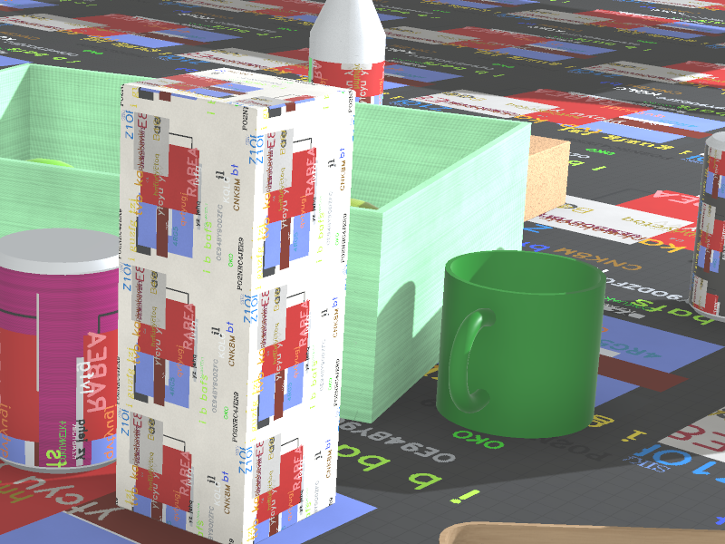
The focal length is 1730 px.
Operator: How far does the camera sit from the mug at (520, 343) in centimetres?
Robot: About 93 centimetres
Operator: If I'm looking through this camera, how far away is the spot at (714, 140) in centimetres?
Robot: About 116 centimetres
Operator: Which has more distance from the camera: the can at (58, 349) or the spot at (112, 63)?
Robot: The spot at (112, 63)
